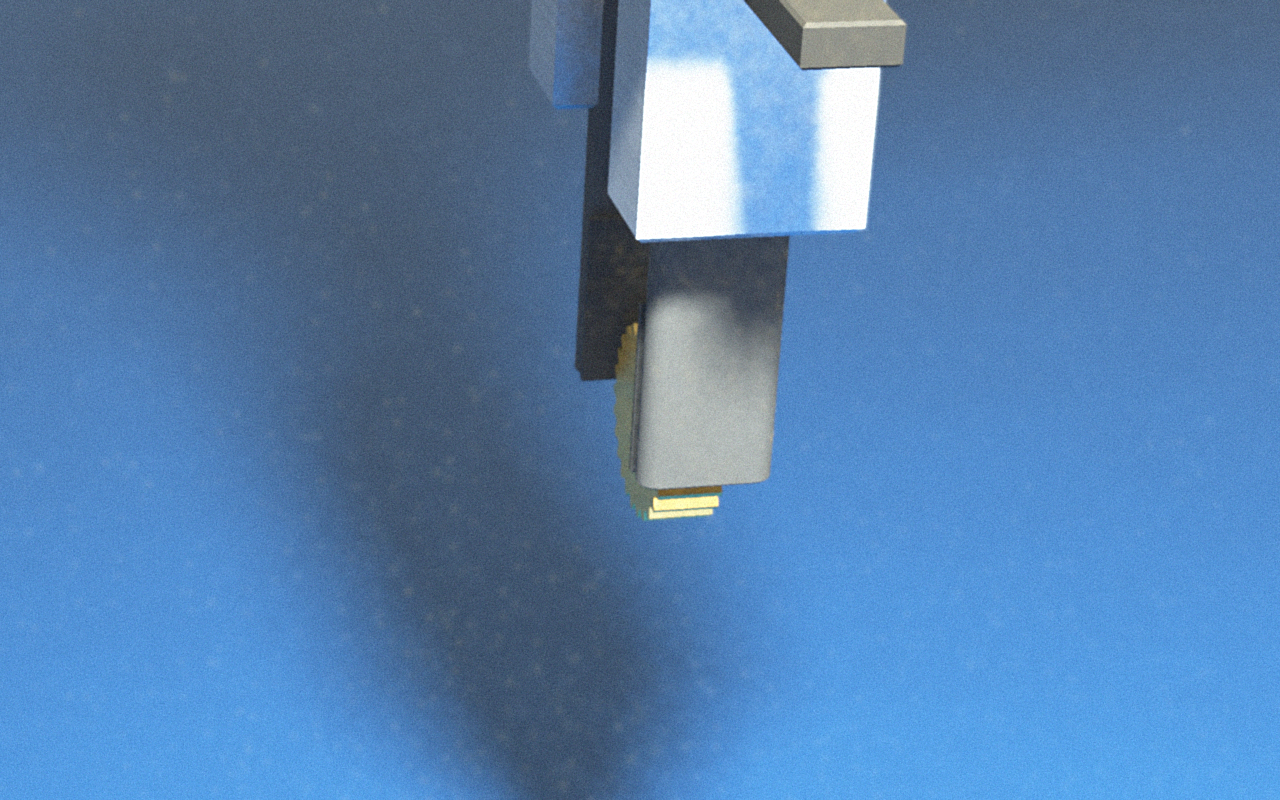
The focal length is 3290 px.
Operator: quick check: the spot at pixel (618, 232) or the spot at pixel (189, 738) closer to cam?
Robot: The spot at pixel (618, 232)
Operator: quick check: the spot at pixel (746, 368) or the spot at pixel (902, 401) closer to cam?
Robot: The spot at pixel (746, 368)
Operator: quick check: the spot at pixel (530, 226) or the spot at pixel (663, 333) closer to cam?
Robot: The spot at pixel (663, 333)
Operator: Report the depth value at the spot at pixel (672, 423). Use inches.
Robot: 18.2 inches
